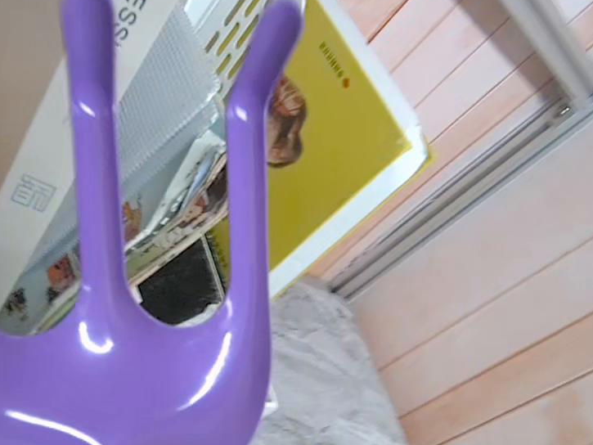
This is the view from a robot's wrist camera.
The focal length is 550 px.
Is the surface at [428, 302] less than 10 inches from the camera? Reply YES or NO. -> NO.
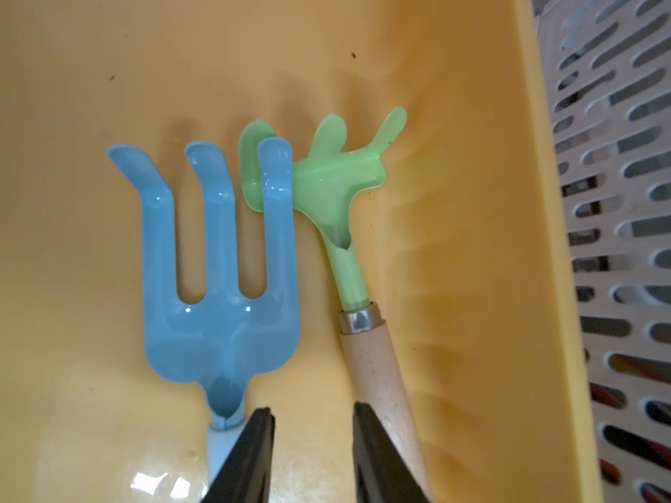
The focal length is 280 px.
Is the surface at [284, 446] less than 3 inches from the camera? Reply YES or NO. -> NO.
